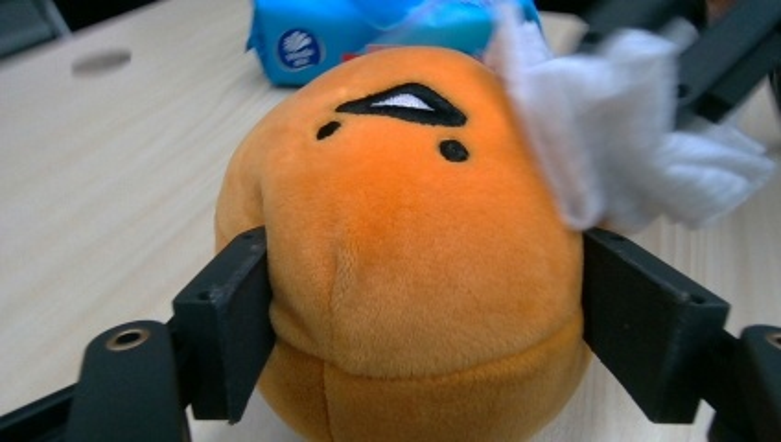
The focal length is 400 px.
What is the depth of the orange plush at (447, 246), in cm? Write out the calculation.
Actual span: about 5.6 cm
Edges: (275, 298), (558, 213)
Span in the image = sqrt((558 - 275)^2 + (298 - 213)^2) = 295 px
Distance = focal length * actual span / span in the image = 400 * 5.6 / 295 = 7.6 cm
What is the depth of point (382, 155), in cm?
7.5
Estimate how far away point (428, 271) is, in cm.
6.7
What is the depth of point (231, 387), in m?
0.068
